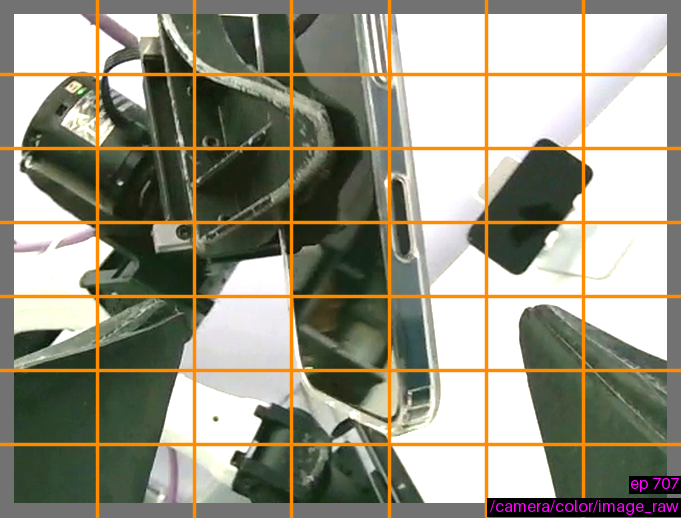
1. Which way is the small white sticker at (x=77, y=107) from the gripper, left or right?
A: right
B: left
B: left
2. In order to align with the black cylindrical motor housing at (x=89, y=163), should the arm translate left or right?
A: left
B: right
A: left
